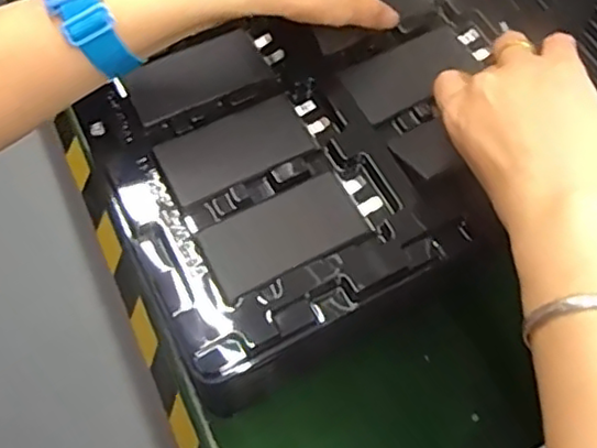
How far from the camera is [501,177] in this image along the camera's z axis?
0.312m

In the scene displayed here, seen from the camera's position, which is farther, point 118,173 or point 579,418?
point 118,173

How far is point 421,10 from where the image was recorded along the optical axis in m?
0.447

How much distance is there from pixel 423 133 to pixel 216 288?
0.150 metres

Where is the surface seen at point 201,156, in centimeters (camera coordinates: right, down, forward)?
(-5.4, -3.8, 39.9)

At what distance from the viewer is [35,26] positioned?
0.333 meters

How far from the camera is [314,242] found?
0.375m

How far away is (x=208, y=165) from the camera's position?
0.396 m

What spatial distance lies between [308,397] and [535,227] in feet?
0.659

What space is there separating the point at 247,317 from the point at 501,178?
13.8 cm

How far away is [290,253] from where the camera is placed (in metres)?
0.372

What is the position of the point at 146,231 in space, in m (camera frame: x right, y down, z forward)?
(-0.079, 0.003, 0.375)

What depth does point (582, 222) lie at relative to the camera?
0.875ft

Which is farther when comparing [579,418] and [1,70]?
[1,70]

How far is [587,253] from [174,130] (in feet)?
0.791

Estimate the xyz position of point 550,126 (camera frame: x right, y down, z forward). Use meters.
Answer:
(0.109, -0.042, 0.300)

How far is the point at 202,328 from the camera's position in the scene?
13.84 inches

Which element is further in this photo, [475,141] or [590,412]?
[475,141]

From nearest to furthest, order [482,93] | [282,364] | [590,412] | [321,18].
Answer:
[590,412] → [482,93] → [321,18] → [282,364]

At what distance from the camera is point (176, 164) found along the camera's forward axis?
1.296ft

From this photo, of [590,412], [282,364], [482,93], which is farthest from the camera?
[282,364]

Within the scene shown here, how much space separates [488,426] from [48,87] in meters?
0.310

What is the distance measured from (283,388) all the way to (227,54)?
8.05 inches
